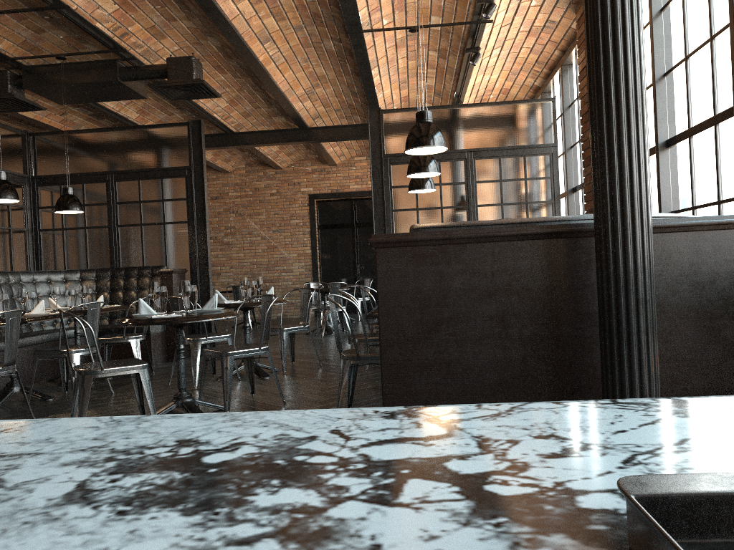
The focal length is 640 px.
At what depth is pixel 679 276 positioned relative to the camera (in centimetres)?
258

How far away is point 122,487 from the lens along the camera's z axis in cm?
31

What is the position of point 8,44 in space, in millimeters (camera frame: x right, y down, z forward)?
(-3744, -2410, 6647)

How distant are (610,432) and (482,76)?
9.13m

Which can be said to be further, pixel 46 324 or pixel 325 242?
pixel 325 242

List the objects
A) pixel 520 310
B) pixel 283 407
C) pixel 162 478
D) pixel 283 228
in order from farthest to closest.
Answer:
pixel 283 228
pixel 283 407
pixel 520 310
pixel 162 478

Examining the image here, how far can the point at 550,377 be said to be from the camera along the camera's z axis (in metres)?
2.63

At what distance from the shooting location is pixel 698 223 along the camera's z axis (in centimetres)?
255

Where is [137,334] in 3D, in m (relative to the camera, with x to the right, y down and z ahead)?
(-2.42, 0.62, 6.71)

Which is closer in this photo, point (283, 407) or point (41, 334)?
point (283, 407)

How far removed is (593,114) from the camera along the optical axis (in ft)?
7.72

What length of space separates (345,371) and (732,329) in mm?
2304

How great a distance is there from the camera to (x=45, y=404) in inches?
213

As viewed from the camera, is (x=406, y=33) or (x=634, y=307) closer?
(x=634, y=307)

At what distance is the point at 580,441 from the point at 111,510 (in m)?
0.24

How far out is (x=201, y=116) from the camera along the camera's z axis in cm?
1013

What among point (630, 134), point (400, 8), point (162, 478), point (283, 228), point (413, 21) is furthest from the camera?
point (283, 228)

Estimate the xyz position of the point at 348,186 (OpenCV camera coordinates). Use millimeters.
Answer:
(-424, -2053, 14743)

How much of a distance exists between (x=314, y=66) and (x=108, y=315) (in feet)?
13.5

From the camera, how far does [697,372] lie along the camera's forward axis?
2.58 meters

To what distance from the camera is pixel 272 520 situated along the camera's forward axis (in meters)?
0.26

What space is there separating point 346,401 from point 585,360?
2.62 metres

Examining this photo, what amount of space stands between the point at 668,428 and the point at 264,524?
0.25 metres
